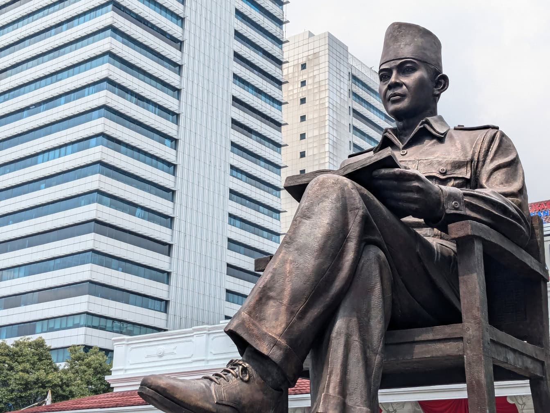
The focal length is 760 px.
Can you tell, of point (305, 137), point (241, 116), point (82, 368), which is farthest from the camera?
point (305, 137)

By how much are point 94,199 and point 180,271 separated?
864 centimetres

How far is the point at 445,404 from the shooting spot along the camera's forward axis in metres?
13.5

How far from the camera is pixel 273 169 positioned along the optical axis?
6756cm

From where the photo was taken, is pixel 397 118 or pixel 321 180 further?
pixel 397 118

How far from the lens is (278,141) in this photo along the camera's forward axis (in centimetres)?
6831

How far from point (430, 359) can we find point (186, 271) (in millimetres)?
53205

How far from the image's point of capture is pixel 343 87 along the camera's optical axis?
77.6 m

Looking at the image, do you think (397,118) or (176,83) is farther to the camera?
(176,83)

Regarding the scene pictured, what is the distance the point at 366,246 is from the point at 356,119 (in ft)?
255

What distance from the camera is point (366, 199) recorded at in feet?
9.19

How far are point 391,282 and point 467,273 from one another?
29cm

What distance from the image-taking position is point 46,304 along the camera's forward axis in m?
50.2

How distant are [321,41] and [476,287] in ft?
250

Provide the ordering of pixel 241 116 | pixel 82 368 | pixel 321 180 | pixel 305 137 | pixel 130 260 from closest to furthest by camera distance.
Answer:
1. pixel 321 180
2. pixel 82 368
3. pixel 130 260
4. pixel 241 116
5. pixel 305 137

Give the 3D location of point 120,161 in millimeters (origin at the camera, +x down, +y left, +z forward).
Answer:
(-3102, 10721, 52281)

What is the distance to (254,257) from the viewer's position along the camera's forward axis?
204 ft

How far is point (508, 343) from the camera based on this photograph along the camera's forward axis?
3.03 meters

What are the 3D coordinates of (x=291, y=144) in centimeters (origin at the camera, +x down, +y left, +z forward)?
(-632, -166, 7750)

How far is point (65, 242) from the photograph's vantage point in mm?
50750

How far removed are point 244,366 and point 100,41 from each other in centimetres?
5389

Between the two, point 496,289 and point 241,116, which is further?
point 241,116

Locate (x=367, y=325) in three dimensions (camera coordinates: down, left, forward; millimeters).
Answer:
(422, -329, 2684)
